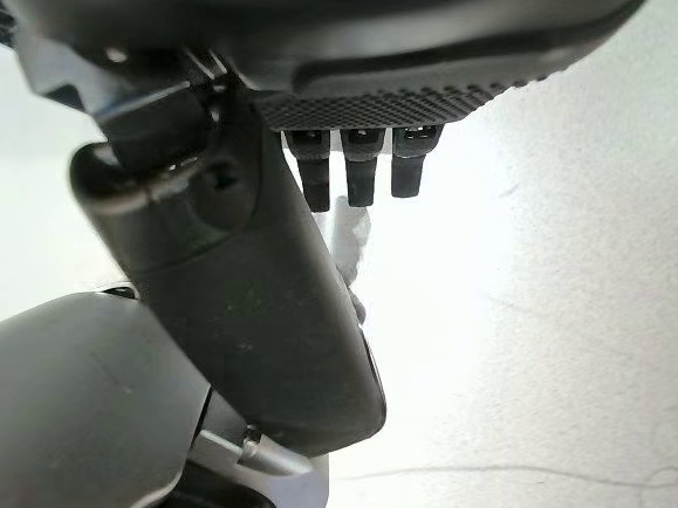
Along the viewing direction, how far away is point 219,369? Use centimeters. A rough figure will do.
8 centimetres
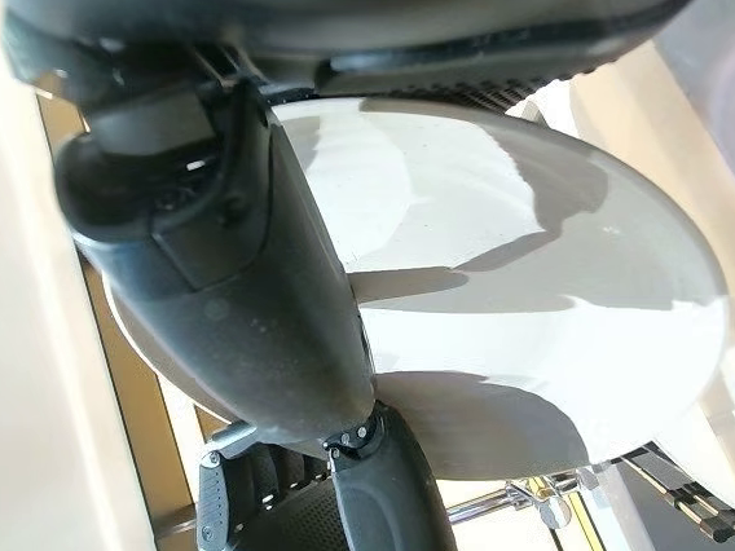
Along the viewing direction, how far away is point 431,259? Use centimeters. A rough figure will do.
13 centimetres
